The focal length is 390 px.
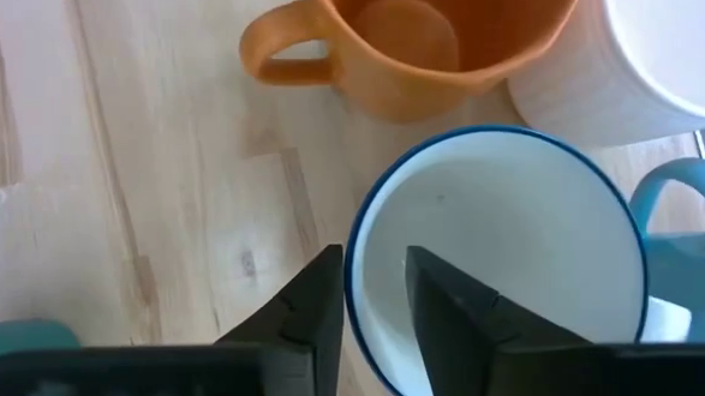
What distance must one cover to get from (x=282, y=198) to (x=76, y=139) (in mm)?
142

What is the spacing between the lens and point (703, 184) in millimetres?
139

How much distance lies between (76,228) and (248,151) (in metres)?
0.122

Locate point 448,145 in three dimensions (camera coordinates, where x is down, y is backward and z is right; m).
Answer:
(-0.015, -0.113, 0.028)

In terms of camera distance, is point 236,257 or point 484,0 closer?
point 484,0

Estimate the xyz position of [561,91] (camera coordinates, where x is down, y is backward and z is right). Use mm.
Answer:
(-44, -161, 86)

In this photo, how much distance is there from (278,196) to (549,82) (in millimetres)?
168

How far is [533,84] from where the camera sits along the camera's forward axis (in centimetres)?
17.8

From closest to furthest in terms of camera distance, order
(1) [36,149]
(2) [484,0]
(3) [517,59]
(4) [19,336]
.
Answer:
(3) [517,59] < (2) [484,0] < (4) [19,336] < (1) [36,149]

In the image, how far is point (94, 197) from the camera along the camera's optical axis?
0.251 metres

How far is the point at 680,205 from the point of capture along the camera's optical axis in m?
0.218

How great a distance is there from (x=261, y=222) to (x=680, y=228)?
24.4cm

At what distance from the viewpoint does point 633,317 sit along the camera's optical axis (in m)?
0.113

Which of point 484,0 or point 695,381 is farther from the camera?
point 484,0

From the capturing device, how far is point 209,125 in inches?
10.10

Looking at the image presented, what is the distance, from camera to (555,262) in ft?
0.422

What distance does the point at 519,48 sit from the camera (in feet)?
0.441
